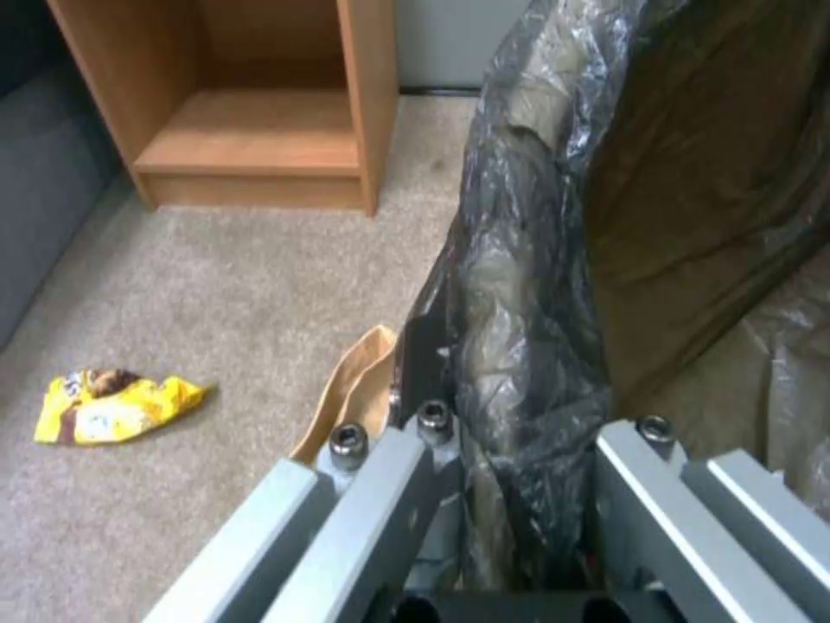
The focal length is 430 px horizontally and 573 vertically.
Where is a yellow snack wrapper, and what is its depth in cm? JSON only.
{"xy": [91, 405], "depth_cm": 46.8}
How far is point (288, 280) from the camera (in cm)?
60.3
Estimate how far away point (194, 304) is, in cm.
58.8
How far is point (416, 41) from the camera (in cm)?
81.7
